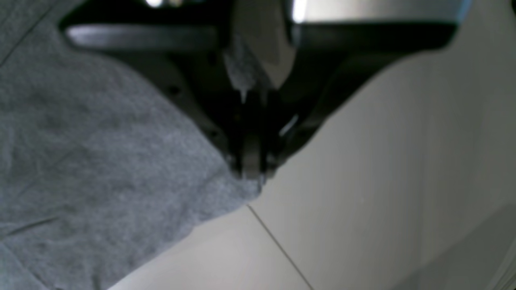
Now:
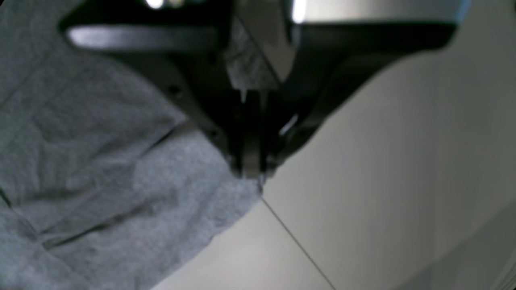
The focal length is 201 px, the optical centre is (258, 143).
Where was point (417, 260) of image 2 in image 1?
[402, 265]
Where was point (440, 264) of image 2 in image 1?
[425, 270]
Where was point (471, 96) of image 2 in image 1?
[463, 92]
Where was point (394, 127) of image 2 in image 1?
[383, 121]
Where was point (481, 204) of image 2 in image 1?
[471, 206]
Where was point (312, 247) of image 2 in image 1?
[292, 249]
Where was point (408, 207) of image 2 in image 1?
[394, 207]
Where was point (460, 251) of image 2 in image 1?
[448, 256]
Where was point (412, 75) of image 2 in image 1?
[404, 65]
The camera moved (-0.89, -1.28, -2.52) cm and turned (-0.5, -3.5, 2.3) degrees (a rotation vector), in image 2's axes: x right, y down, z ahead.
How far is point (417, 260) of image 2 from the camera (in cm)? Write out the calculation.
Same point in image 1: (402, 265)
Lens distortion: too large to triangulate
Depth by eye ≈ 26.9 cm
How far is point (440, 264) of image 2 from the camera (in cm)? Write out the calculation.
Same point in image 1: (425, 270)
Lens distortion: too large to triangulate
Depth by eye ≈ 27.0 cm
